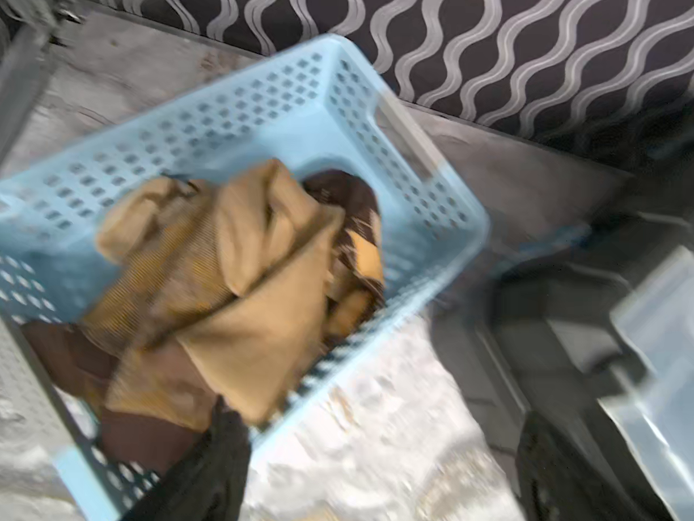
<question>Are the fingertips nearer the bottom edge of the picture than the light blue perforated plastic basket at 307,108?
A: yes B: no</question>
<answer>A</answer>
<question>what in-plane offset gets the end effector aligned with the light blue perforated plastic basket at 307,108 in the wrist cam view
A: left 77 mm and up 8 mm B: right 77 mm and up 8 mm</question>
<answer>A</answer>
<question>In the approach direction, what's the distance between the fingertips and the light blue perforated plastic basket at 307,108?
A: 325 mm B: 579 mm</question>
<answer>A</answer>
